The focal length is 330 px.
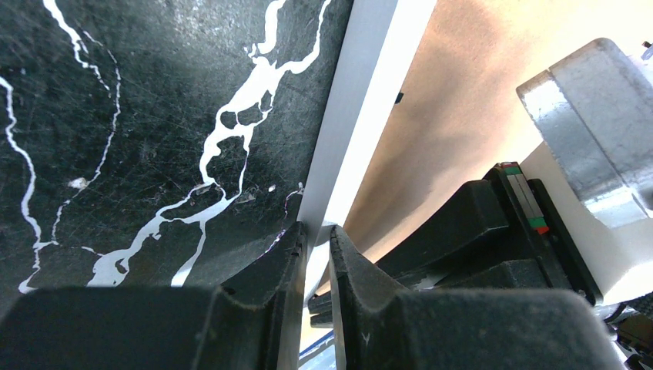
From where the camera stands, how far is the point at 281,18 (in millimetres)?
79

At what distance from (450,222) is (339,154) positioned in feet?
0.211

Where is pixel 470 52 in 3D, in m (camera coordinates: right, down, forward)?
(0.058, -0.052, 0.127)

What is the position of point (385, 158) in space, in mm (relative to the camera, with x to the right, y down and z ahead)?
(29, -13, 148)

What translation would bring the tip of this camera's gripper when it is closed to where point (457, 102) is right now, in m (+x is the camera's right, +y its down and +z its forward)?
(0.064, -0.056, 0.001)

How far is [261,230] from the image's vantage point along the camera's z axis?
0.461 ft

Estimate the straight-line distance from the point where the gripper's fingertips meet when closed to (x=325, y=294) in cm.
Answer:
6.6

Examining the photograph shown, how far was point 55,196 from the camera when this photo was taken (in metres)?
0.074

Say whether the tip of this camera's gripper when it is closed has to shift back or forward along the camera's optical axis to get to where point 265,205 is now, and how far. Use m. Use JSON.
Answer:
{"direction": "back", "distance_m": 0.020}

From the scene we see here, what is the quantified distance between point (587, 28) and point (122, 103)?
0.236 meters

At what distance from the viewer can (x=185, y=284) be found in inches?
5.22

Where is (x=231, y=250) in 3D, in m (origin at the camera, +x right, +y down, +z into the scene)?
(-0.036, 0.025, 0.136)

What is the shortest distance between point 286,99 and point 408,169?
94 mm

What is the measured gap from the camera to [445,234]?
5.80 inches

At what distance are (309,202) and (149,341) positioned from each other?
10.9 cm

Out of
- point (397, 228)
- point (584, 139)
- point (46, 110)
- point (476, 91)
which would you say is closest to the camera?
point (46, 110)

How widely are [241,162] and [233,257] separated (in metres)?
0.054

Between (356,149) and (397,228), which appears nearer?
(356,149)

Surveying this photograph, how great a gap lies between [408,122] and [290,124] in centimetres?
5.5

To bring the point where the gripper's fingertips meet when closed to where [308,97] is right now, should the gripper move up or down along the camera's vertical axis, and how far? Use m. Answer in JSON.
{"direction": "up", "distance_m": 0.046}

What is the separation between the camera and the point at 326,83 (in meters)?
0.104

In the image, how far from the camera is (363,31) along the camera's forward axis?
0.090m

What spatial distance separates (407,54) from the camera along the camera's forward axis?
95 mm

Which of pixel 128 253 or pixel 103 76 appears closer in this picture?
pixel 103 76

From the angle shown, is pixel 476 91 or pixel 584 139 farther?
pixel 476 91

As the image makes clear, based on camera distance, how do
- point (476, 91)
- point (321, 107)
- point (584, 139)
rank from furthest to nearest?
1. point (476, 91)
2. point (321, 107)
3. point (584, 139)

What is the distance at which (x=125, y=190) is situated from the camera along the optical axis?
85mm
